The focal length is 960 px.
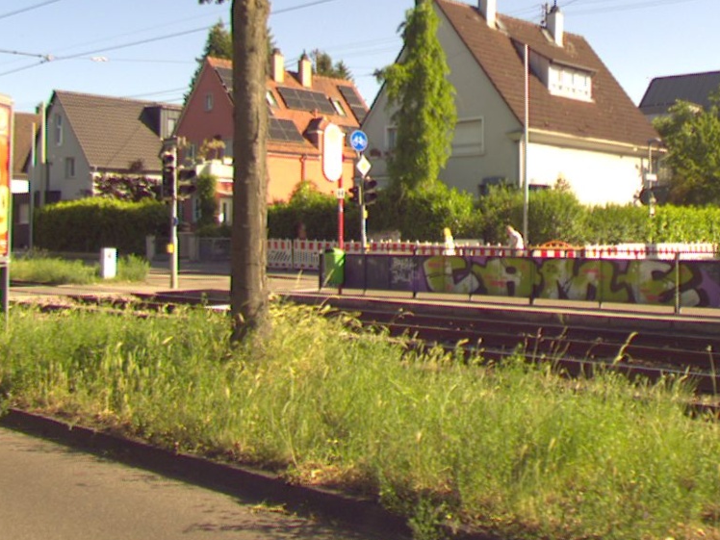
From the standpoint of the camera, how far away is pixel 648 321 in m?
15.1

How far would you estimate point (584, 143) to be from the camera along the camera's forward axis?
1536 inches

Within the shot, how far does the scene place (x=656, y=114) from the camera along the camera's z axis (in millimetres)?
56086

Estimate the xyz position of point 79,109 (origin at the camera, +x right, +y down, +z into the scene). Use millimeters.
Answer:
(-18103, -10269, 63999)

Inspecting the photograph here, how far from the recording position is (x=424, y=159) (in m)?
32.1

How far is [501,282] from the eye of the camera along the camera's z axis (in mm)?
17380

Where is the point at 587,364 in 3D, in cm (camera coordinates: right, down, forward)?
(276, 110, 1147)

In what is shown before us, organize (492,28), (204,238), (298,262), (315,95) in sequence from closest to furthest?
(298,262) → (492,28) → (204,238) → (315,95)

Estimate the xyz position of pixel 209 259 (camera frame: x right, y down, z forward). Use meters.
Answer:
(-7.16, -0.55, 47.49)

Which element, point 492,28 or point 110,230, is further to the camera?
point 110,230

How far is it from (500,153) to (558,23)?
1093 cm

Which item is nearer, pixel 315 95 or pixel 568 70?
pixel 568 70

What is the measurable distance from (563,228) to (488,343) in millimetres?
15396

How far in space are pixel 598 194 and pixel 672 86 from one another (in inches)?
923

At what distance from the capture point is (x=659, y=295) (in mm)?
14999

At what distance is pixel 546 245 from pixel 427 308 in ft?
38.1

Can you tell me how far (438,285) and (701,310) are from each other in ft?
17.9

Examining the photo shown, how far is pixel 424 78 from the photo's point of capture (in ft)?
106

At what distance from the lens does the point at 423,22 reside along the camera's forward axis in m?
32.6

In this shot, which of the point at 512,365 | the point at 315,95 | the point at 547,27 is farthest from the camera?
the point at 315,95

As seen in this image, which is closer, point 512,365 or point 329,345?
point 329,345

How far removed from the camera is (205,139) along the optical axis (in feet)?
170

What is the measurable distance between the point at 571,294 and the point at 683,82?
48.1 metres
